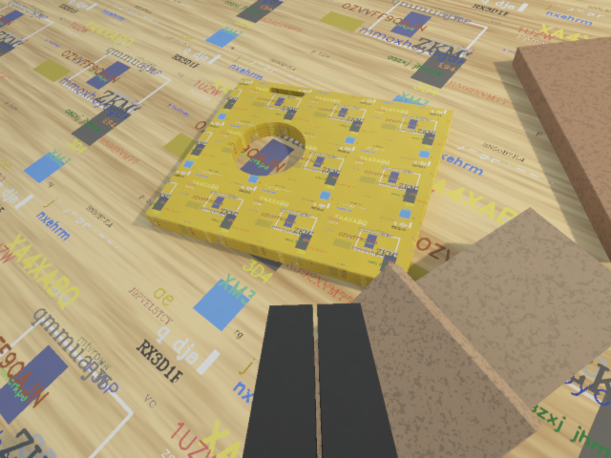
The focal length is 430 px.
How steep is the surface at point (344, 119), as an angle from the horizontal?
around 0 deg
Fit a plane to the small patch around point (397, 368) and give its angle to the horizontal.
around 37 deg
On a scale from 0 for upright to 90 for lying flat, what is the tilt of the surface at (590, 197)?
around 0 deg
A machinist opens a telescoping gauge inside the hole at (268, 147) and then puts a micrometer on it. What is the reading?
around 53 mm
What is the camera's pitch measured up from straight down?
around 36 deg
